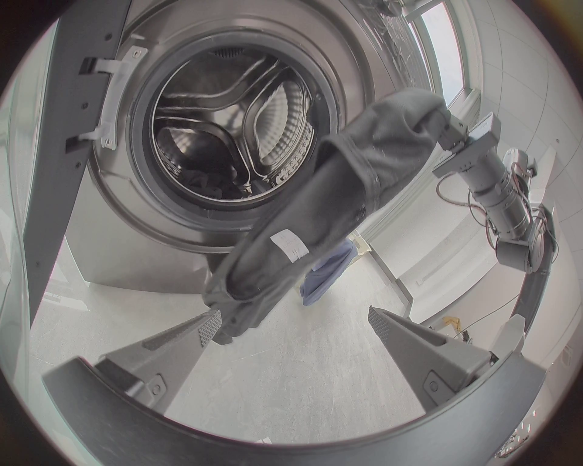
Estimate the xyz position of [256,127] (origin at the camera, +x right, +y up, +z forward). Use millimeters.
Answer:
(-106, 318, 419)

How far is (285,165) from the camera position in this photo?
1.822 feet

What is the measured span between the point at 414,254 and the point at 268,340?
2.328 meters

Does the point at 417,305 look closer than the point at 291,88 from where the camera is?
No

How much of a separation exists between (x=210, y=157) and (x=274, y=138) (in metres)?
0.219

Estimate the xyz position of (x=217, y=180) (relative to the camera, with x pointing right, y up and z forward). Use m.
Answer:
(-0.217, 0.155, 0.427)

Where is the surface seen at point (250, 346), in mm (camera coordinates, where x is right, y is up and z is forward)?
(-133, -366, 431)

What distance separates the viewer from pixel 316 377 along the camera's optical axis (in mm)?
461

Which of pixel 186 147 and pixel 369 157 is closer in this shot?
pixel 369 157

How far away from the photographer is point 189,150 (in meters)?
0.395

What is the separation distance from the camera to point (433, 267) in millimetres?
1818

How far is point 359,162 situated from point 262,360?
1.892 ft

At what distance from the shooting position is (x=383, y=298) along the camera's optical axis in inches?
56.01

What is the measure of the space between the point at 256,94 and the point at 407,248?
98.38 inches

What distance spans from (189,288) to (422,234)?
8.527 feet

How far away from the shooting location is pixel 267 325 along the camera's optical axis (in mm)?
528

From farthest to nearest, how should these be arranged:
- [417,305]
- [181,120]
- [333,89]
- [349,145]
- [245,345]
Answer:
[417,305] > [245,345] > [181,120] > [333,89] > [349,145]

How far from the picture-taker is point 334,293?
95.0 cm

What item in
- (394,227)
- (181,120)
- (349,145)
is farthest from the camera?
(394,227)

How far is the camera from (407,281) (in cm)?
208.6

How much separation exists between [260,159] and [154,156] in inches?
14.97

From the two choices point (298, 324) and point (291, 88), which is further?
point (298, 324)

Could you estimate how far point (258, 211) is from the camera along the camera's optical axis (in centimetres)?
33.3
